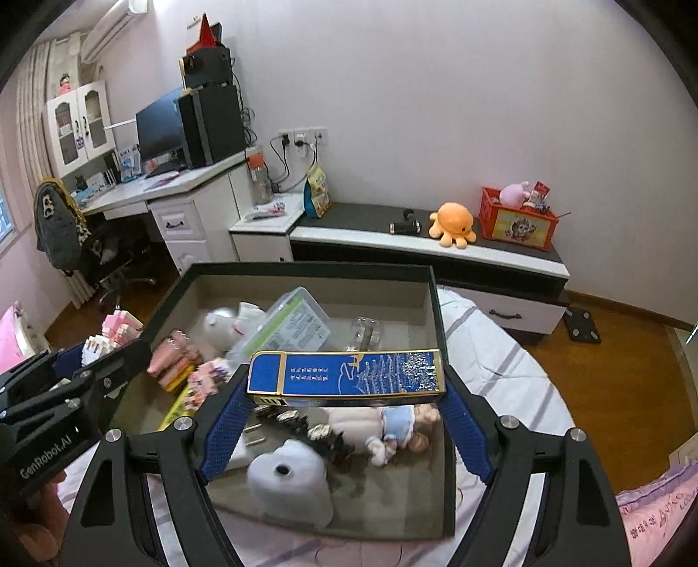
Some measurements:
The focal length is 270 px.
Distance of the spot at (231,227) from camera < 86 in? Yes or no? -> yes
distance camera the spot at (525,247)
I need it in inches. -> 36.4 in
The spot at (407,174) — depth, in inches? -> 43.5 in
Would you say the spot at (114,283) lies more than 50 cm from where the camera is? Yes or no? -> yes
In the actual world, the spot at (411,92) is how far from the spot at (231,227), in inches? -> 38.8 in
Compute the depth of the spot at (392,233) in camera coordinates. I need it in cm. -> 100.3 cm
